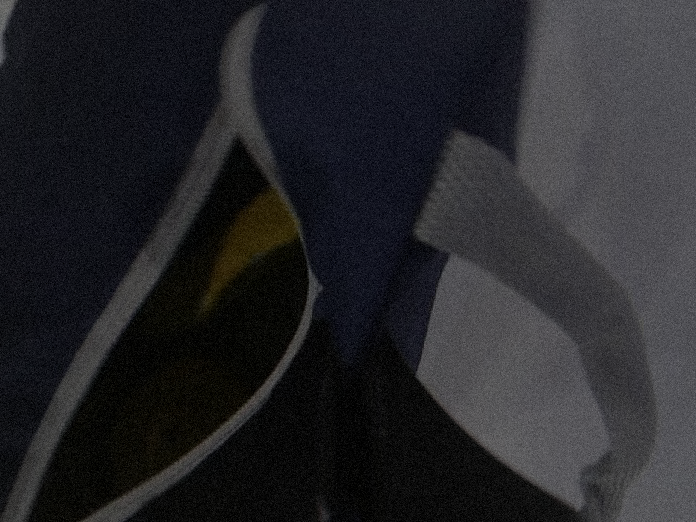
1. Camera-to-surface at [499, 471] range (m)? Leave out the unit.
0.066
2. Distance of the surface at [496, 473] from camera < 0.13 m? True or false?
true
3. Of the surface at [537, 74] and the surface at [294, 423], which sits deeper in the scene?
surface at [537, 74]
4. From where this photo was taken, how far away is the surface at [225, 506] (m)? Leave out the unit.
0.058
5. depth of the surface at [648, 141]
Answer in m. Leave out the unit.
0.325
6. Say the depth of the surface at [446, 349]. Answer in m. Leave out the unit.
0.332
